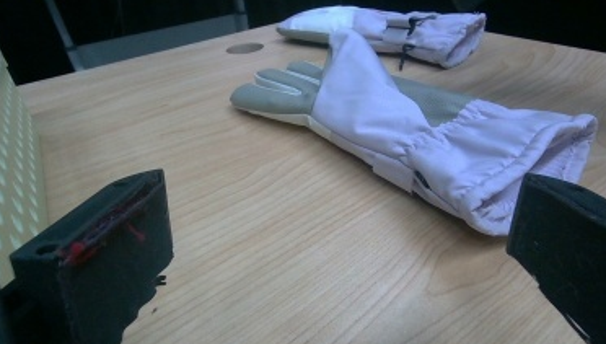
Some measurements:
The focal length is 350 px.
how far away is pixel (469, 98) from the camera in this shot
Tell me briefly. Around 0.226 m.
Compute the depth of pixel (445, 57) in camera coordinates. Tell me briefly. 0.344 m or so.
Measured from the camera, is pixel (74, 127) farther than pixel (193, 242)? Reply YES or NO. YES.
